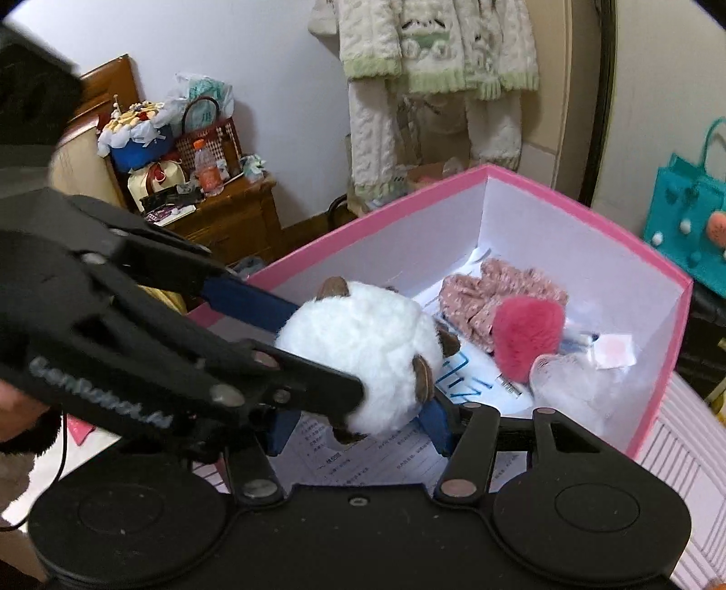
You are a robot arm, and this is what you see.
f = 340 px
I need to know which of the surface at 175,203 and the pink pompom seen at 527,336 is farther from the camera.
The surface at 175,203.
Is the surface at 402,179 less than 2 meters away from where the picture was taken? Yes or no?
Yes.
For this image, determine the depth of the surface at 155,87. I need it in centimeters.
76.8 centimeters.
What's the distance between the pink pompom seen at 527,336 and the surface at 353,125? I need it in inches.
28.4 inches.
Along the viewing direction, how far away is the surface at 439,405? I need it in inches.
4.8 inches.
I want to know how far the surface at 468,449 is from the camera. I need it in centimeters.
7.6 centimeters.
